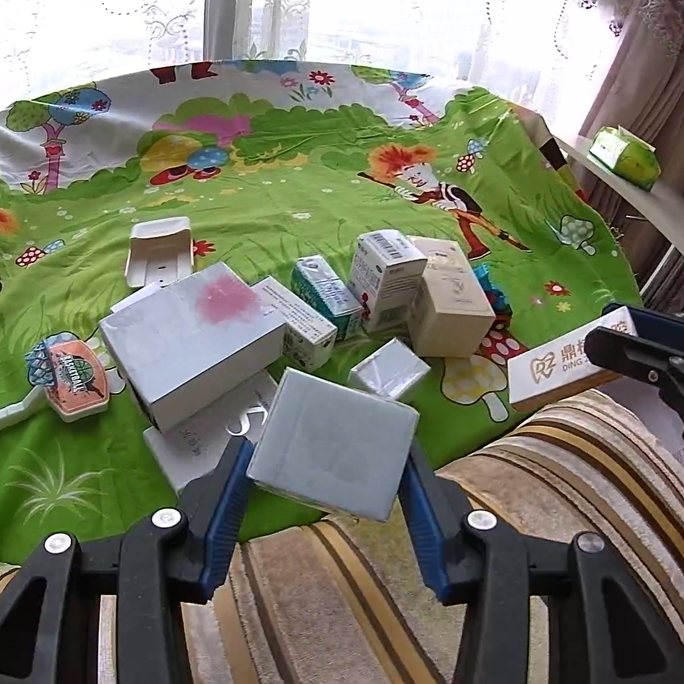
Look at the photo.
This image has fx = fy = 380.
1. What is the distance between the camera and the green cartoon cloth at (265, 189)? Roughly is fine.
45 cm from the camera.
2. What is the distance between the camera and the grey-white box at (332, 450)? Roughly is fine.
10 cm from the camera.
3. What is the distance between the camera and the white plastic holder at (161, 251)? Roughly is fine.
33 cm from the camera.
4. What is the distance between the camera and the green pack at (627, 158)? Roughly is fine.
48 cm from the camera.
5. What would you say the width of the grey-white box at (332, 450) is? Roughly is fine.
4 cm, roughly.
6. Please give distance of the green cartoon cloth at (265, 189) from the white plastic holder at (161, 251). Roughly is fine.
It comes to 17 cm.
